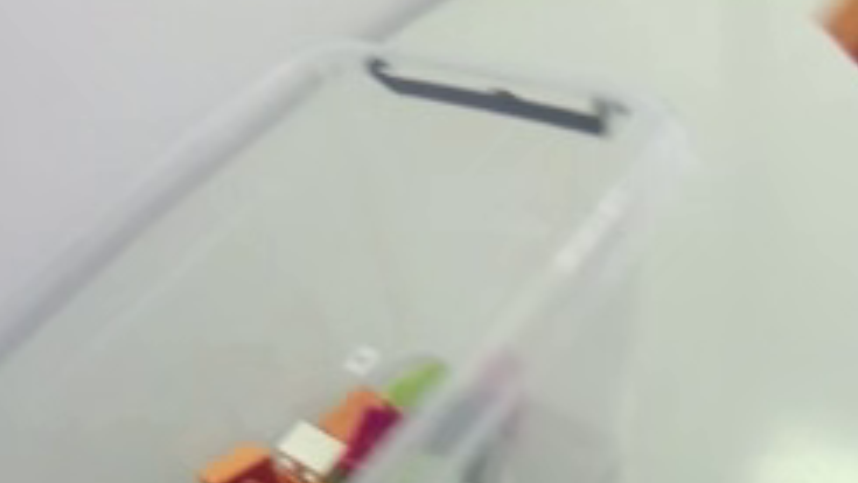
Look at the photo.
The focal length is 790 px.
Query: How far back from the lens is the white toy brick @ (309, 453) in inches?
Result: 14.7in.
